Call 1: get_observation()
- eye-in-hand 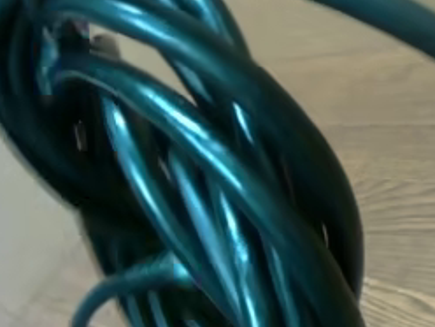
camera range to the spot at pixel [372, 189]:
627 mm
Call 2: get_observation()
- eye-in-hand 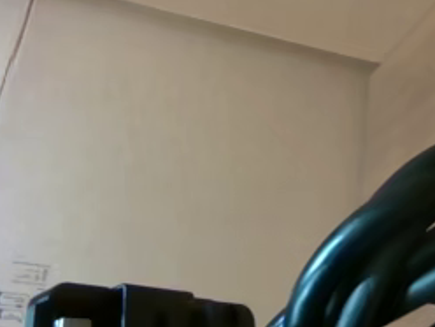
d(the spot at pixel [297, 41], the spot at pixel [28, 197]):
539 mm
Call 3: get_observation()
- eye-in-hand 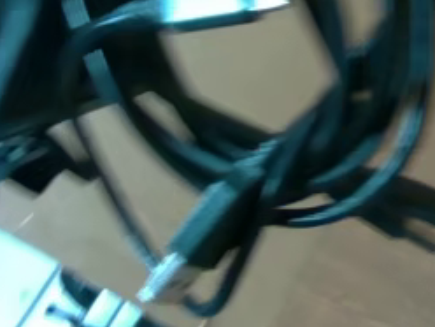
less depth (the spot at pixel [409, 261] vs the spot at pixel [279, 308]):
the spot at pixel [409, 261]
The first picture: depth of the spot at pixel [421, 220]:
543 mm
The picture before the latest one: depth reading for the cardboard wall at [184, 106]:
1093 mm
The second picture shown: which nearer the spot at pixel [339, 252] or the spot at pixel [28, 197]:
the spot at pixel [339, 252]
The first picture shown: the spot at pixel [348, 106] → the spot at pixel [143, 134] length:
725 mm
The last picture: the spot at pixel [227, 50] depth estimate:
1008 mm
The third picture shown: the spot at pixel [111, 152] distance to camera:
987 mm
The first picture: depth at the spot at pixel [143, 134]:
91 mm
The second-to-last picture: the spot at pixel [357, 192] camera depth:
1081 mm
